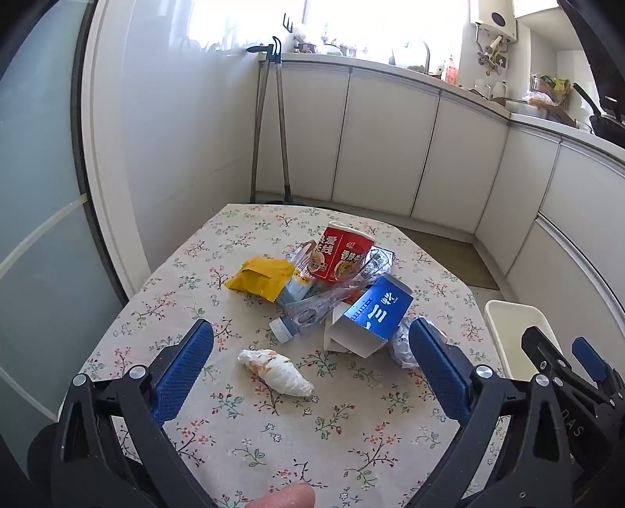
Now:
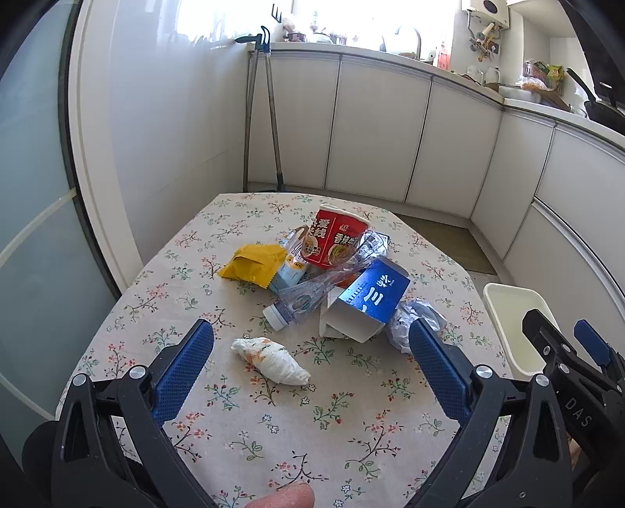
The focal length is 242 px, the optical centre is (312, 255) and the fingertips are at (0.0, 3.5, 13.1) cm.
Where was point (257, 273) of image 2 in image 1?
[265, 287]
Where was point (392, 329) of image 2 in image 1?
[394, 345]
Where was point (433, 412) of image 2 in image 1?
[430, 425]
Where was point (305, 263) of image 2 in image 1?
[312, 278]
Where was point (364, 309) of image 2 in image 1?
[368, 326]
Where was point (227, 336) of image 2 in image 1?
[233, 347]
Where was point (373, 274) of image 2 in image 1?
[377, 291]
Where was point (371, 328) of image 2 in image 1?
[374, 343]
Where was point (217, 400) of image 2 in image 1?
[222, 408]
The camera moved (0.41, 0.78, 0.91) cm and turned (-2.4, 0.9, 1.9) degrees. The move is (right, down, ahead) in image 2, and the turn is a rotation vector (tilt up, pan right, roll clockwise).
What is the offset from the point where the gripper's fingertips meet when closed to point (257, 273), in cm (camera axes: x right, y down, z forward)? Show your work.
In image 1: (265, 287)
Lens distortion: small
Corrected for the turn = (265, 287) rotated by (2.4, -0.9, -1.9) degrees = (262, 278)
Shift in x = 262 − 257 = 5 px, too small to triangulate
Estimated depth ≈ 30.1 cm
Right of the camera = (x − centre x) × depth / focal length = (257 − 312) × 30.1 / 242 = -6.8 cm
Down from the camera = (y − centre y) × depth / focal length = (273 − 255) × 30.1 / 242 = 2.2 cm
From the fingertips = (right, down, depth) − fingertips = (-6.8, 2.2, 30.1) − (0.0, 3.5, 13.1) = (-6.8, -1.3, 17.0) cm
Between the fingers? no
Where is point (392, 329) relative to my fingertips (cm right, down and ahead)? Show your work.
In image 1: (394, 345)
Lens distortion: small
Corrected for the turn = (394, 345) rotated by (2.4, -0.9, -1.9) degrees = (391, 331)
Shift in y = 331 − 329 = 2 px, too small to triangulate
Estimated depth ≈ 24.7 cm
Right of the camera ≈ 8.8 cm
Down from the camera ≈ 8.1 cm
From the fingertips = (right, down, depth) − fingertips = (8.8, 8.1, 24.7) − (0.0, 3.5, 13.1) = (8.8, 4.6, 11.6) cm
Between the fingers? no
